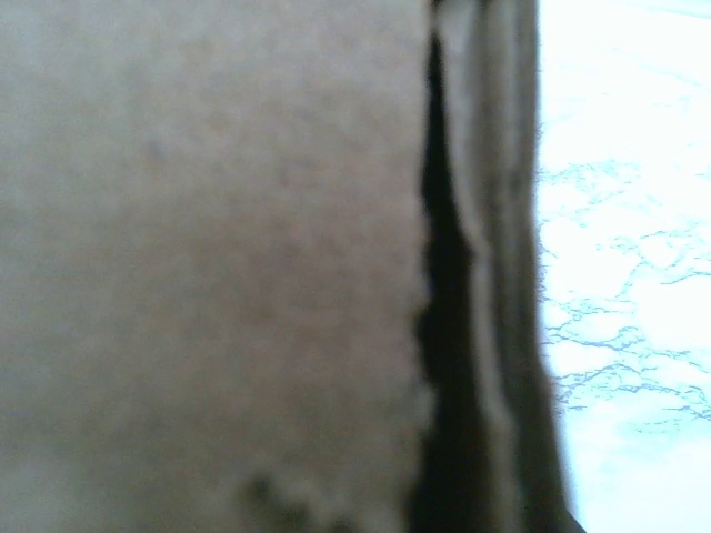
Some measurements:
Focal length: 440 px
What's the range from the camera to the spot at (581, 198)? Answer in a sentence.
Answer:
The distance from the camera to the spot at (581, 198) is 21.3 cm.
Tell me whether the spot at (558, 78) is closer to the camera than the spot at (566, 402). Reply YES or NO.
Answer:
NO
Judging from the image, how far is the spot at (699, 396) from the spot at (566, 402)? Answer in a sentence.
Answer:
The Euclidean distance from the spot at (699, 396) to the spot at (566, 402) measures 5.8 cm.
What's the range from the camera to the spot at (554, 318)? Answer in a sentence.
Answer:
The distance from the camera to the spot at (554, 318) is 18.7 cm.
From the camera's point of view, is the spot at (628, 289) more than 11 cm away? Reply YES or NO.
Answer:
YES
